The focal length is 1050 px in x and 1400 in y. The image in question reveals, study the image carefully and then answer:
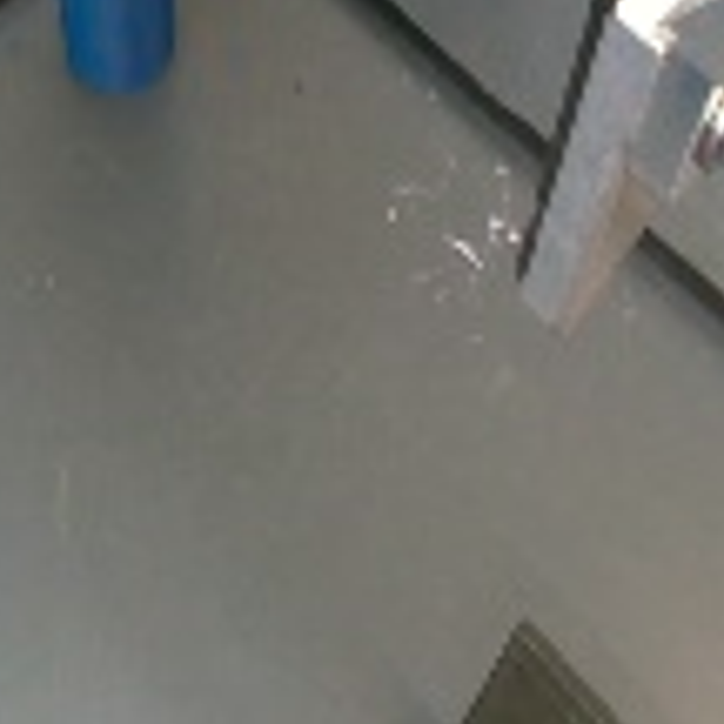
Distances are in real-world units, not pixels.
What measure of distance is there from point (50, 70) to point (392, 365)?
0.148 metres

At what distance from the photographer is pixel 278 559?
30.1 centimetres

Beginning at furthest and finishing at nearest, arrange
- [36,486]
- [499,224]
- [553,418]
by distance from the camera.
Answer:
[499,224] → [553,418] → [36,486]

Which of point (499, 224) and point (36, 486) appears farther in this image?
point (499, 224)

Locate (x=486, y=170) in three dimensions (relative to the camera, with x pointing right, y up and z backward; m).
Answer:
(0.042, 0.049, -0.363)

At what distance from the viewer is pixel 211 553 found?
0.300 m

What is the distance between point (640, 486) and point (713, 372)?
0.041m

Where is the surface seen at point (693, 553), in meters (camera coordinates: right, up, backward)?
(0.093, -0.040, -0.314)

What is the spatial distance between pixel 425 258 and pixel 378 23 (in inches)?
3.18

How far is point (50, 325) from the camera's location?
1.060ft

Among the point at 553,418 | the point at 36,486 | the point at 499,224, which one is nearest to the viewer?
the point at 36,486

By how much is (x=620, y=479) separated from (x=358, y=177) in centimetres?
11.1

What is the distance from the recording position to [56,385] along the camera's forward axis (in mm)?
315

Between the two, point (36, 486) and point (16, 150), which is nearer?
point (36, 486)

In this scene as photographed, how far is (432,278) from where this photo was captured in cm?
34.3

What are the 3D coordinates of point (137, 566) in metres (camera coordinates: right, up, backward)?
(-0.063, -0.043, -0.296)

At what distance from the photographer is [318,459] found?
1.031 ft

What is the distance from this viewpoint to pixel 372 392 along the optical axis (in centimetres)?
32.5

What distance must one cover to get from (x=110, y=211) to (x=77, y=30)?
4.9 centimetres

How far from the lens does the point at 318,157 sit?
35.9 cm

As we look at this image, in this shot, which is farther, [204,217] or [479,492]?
[204,217]

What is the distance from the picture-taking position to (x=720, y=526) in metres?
0.319

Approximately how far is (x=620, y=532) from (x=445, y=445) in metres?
0.052
